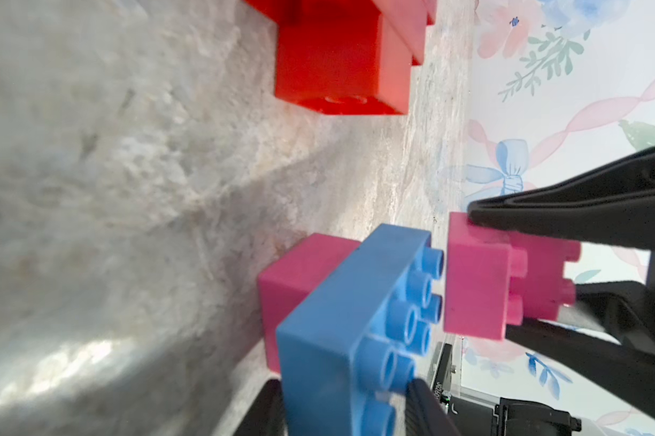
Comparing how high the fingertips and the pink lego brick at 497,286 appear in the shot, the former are lower.
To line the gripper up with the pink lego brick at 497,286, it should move 4.7 cm to the right and 1.2 cm up.
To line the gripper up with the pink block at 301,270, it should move 1.3 cm to the left and 2.3 cm up.
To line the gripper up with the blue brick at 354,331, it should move 0.2 cm to the right and 2.9 cm up.
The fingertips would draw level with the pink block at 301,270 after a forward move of 1.8 cm.
